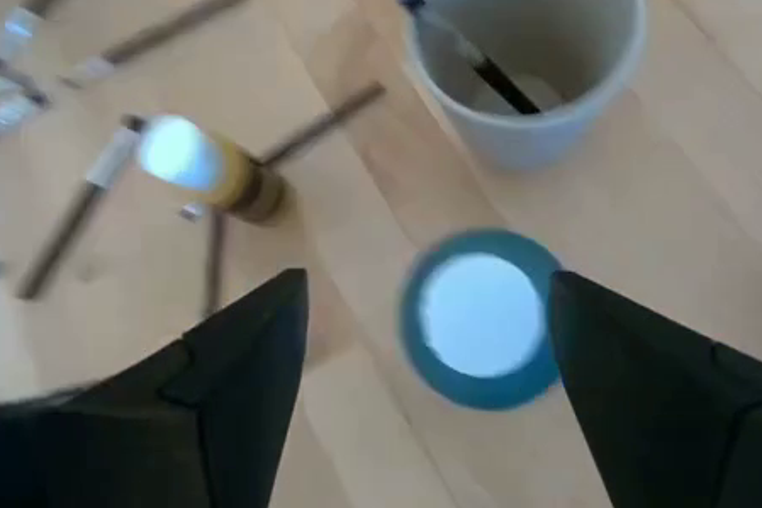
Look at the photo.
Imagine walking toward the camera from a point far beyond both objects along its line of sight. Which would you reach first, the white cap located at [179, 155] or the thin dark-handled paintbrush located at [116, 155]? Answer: the thin dark-handled paintbrush
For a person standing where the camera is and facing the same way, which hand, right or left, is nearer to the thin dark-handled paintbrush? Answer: left
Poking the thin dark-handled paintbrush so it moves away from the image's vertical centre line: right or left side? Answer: right
